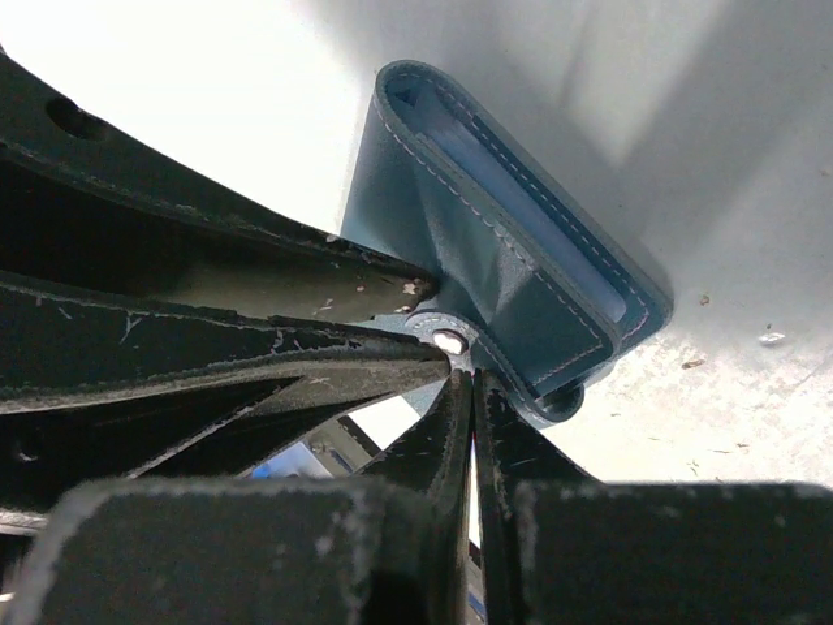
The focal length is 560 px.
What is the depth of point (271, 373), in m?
0.101
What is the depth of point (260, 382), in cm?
11.0
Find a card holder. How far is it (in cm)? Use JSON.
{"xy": [457, 205], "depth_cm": 11.5}
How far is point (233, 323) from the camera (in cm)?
9.9
